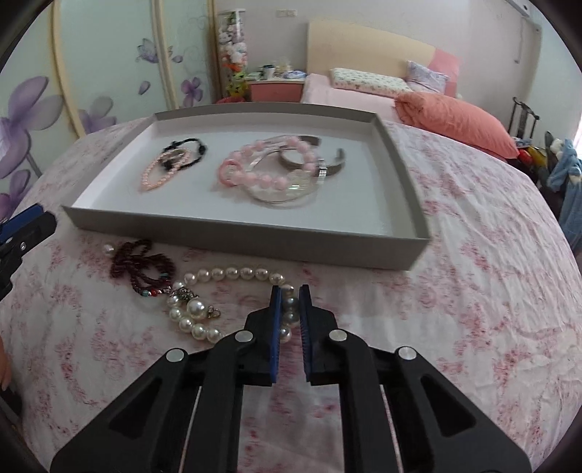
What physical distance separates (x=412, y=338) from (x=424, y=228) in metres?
0.068

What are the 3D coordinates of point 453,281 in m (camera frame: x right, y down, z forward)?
(0.120, 0.033, 0.132)

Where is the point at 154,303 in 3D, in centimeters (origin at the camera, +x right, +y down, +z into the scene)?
(-8.9, 4.4, 12.2)

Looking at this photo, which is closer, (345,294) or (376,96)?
(345,294)

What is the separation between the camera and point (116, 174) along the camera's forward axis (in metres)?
0.215

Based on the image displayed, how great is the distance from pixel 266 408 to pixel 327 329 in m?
0.059

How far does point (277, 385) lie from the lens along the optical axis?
9.7cm

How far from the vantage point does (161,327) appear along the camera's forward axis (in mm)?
112

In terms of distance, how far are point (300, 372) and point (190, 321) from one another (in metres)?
0.067

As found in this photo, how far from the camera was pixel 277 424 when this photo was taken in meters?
0.083

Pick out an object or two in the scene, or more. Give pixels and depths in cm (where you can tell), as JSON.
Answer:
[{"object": "floral bedspread", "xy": [473, 255], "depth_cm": 14.5}, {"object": "dark red beaded strand", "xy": [146, 269]}, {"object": "grey tray", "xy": [240, 233], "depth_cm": 12.3}]

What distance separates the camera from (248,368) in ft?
0.201

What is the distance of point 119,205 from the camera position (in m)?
0.179

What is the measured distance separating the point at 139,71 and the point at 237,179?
139.8 cm

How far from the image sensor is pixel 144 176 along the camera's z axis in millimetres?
197

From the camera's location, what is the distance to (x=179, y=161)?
209mm

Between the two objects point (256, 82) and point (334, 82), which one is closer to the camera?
point (334, 82)
